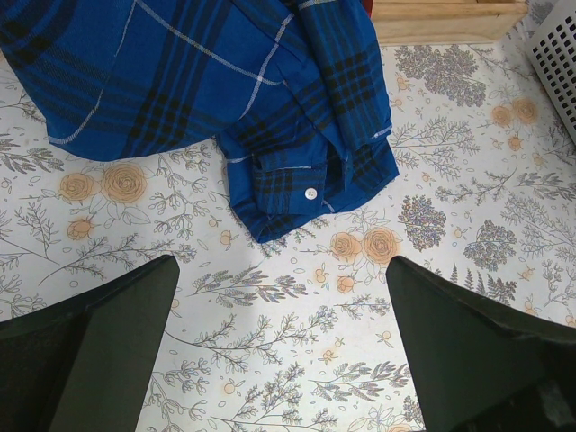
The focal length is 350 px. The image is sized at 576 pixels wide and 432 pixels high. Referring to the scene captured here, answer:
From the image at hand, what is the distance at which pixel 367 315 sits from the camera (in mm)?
349

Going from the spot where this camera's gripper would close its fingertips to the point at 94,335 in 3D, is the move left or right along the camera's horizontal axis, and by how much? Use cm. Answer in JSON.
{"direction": "left", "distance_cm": 4.5}

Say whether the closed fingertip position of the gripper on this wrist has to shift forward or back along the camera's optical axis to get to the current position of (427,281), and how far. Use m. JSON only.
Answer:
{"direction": "back", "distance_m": 0.037}

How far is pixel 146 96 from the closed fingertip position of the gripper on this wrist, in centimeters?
16.2

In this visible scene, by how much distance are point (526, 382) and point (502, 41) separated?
1.821 ft

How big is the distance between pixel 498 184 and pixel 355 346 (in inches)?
10.38

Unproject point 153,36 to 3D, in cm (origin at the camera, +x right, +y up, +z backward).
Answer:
(-8.5, 11.4, -21.5)

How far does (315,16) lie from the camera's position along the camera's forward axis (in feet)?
0.822

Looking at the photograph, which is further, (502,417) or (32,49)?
(32,49)

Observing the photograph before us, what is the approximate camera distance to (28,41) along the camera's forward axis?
0.474 ft

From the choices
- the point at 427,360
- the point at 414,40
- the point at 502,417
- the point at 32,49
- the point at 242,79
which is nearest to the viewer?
the point at 502,417

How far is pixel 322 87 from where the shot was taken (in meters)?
0.275

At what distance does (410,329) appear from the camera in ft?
0.409

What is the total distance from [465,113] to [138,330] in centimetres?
45.2

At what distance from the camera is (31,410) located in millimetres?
68

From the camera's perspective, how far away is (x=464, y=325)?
0.087 m

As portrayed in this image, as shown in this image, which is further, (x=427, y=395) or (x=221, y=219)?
(x=221, y=219)

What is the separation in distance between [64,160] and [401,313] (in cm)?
32.2

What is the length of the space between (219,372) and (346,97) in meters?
0.258

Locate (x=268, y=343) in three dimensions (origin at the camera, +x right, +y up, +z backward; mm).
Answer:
(-20, -113, -323)

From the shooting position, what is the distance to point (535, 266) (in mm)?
407

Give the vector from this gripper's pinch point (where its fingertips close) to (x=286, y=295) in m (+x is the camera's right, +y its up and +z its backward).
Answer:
(0.000, -0.053, -0.186)

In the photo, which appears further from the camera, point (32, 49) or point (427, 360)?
point (32, 49)

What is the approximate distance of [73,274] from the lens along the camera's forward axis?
0.979 ft

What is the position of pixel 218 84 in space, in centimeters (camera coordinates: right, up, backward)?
(-5.4, 10.3, -26.4)

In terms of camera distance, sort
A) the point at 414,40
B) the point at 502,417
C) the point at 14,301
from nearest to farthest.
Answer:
the point at 502,417 < the point at 14,301 < the point at 414,40

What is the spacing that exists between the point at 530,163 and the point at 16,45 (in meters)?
0.514
